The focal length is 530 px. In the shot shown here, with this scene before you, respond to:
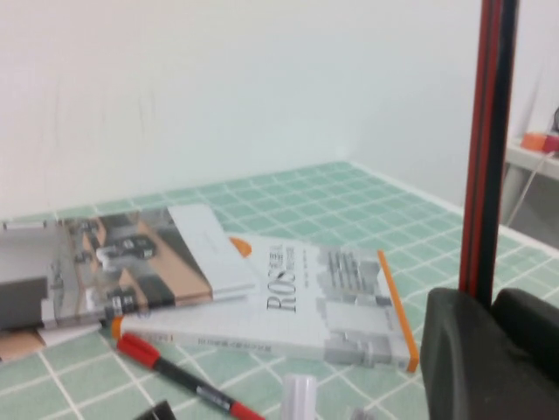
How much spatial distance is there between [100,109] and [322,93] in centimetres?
37.6

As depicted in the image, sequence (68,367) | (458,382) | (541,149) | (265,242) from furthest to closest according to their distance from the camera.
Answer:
(541,149) → (265,242) → (68,367) → (458,382)

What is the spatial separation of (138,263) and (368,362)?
0.240 metres

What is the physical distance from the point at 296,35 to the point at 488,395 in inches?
30.62

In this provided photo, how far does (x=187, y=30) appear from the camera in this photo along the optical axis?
26.72 inches

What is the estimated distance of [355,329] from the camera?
48.9 centimetres

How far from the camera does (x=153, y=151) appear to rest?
723 mm

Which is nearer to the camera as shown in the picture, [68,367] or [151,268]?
[68,367]

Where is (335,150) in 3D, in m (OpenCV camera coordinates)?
(0.112, -0.120, 0.957)

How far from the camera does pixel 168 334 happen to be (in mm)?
454

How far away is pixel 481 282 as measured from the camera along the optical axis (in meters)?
0.107

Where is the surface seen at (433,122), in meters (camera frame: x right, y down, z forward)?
(0.328, -0.192, 1.092)

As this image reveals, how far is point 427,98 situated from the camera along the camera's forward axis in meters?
1.046

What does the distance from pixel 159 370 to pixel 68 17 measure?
39.9 centimetres

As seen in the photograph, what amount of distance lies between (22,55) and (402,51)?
633 mm

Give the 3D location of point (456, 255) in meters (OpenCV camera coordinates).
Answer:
(0.235, 0.050, 0.685)

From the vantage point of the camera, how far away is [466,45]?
1048 millimetres

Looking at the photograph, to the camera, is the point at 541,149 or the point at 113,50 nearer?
the point at 113,50

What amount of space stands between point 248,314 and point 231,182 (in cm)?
36.4

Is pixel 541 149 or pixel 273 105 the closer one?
pixel 273 105

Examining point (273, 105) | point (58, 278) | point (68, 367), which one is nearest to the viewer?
point (68, 367)

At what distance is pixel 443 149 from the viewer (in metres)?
1.157

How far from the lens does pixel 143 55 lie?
0.656m
